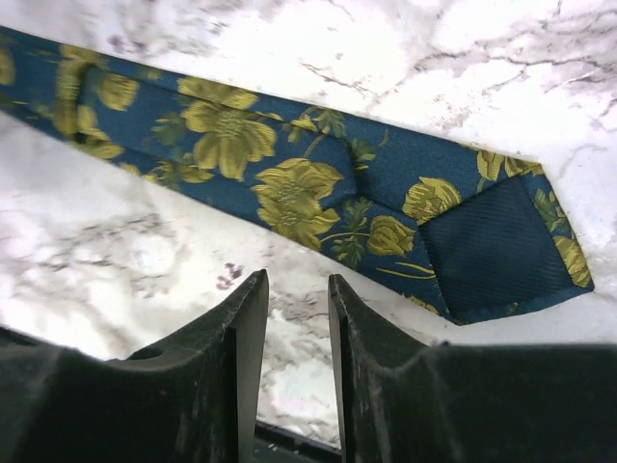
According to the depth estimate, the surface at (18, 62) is 0.220 meters from the camera.
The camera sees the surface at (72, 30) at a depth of 0.208 meters.
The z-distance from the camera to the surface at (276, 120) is 0.173 meters.
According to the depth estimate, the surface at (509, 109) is 0.139 meters from the camera.
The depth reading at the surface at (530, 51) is 0.132 meters.
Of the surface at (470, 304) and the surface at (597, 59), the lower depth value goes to the surface at (597, 59).
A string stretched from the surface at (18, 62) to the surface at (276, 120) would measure 0.171 meters.
